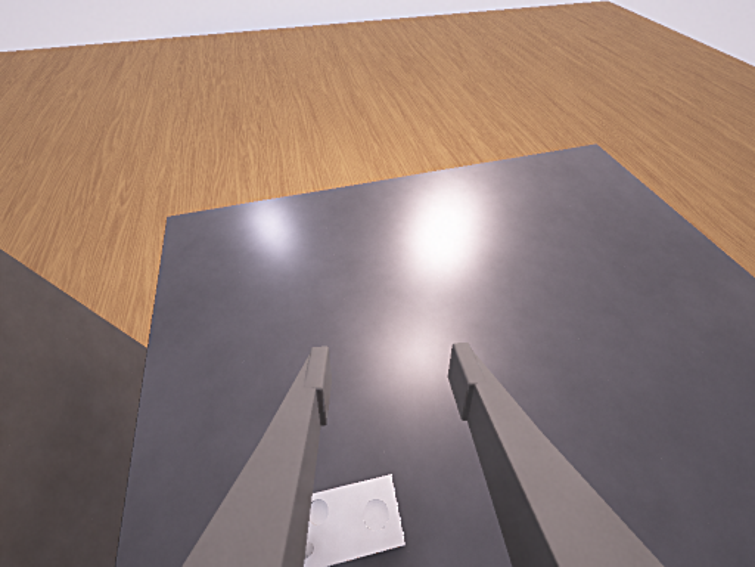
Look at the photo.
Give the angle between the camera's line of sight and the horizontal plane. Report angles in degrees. 55 deg.
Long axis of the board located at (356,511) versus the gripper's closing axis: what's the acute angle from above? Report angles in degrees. 10 deg.
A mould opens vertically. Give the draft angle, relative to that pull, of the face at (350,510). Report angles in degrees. 90 deg.
